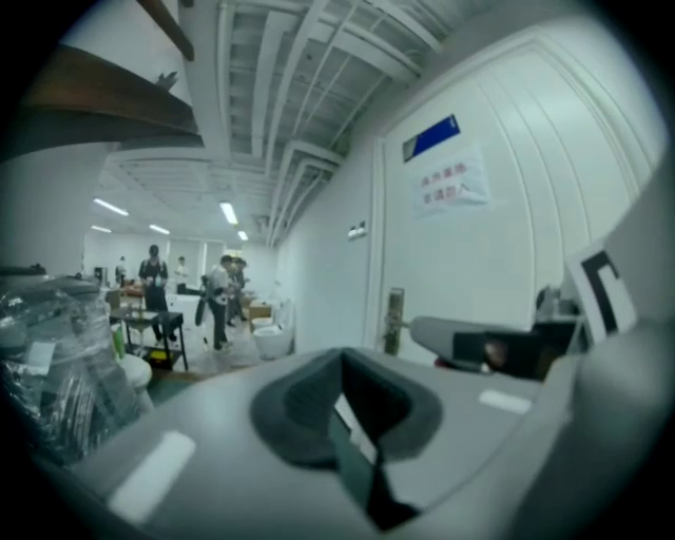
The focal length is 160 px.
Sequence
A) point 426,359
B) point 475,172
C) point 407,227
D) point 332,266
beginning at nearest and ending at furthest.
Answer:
point 475,172 → point 426,359 → point 407,227 → point 332,266

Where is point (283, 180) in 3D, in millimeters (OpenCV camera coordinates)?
(-647, -1039, 1642)

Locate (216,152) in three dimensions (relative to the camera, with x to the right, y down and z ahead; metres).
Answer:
(-1.256, -1.216, 1.165)

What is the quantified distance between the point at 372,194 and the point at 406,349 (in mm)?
802

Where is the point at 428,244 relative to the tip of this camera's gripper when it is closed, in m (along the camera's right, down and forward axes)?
(0.321, -0.151, 0.428)

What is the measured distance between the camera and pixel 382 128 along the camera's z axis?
2.540ft

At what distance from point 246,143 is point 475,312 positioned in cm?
225.3

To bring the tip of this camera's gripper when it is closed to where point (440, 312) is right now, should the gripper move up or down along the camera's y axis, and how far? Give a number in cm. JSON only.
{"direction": "down", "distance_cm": 9.0}

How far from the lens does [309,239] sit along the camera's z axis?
203.0 cm

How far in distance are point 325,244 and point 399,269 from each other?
0.97 meters

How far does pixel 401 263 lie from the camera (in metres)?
0.65

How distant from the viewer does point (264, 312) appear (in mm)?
3405

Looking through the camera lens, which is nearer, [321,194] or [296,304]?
[321,194]

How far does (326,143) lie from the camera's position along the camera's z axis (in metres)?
1.42

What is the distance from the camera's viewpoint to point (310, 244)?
6.519 ft

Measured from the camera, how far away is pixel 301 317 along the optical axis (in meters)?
2.17

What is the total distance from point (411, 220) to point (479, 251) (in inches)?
11.67

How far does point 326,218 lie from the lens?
1.54 m

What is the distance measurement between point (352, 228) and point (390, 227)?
390 mm

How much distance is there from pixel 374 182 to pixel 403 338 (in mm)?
812

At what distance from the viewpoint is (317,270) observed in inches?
64.86

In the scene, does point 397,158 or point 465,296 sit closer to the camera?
point 465,296

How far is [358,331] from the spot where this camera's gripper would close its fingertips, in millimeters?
882

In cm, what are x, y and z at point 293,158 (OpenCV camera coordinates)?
(-46.4, -114.3, 139.6)

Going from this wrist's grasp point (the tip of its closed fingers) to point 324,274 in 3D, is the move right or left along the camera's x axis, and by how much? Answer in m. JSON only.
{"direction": "left", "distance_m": 0.148}

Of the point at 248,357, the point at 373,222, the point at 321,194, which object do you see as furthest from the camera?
the point at 248,357

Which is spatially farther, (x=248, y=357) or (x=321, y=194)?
(x=248, y=357)
